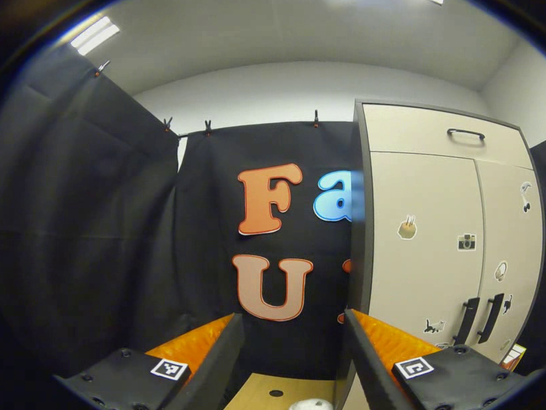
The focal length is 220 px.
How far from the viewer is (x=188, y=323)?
80.5 centimetres

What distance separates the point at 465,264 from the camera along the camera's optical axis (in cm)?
32.4

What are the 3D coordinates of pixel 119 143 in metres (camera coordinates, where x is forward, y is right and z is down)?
(0.649, -0.606, -0.278)

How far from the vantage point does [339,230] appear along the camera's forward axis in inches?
33.15

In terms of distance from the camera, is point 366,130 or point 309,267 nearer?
point 366,130

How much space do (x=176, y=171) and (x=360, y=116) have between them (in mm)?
916

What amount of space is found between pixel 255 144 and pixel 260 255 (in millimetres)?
641

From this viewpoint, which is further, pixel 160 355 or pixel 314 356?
pixel 314 356

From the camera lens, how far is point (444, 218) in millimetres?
363

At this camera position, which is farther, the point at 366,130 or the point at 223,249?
the point at 223,249

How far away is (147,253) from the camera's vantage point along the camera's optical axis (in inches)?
30.14

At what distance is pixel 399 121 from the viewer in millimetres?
463

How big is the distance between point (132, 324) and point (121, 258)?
0.30 meters

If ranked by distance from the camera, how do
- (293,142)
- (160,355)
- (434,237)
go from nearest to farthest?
1. (160,355)
2. (434,237)
3. (293,142)

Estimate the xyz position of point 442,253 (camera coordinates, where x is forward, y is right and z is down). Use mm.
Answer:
(346, 365, 114)

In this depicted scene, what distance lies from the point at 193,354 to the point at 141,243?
82.2 centimetres

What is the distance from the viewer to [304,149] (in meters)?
1.02

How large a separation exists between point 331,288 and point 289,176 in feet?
1.92

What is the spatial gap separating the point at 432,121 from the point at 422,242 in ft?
1.29

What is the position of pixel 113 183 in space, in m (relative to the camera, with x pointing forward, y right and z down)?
(0.631, -0.591, -0.097)

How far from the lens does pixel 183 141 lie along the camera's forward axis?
116.2cm

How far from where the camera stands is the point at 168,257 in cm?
84.9

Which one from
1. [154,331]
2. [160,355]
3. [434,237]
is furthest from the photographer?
[154,331]
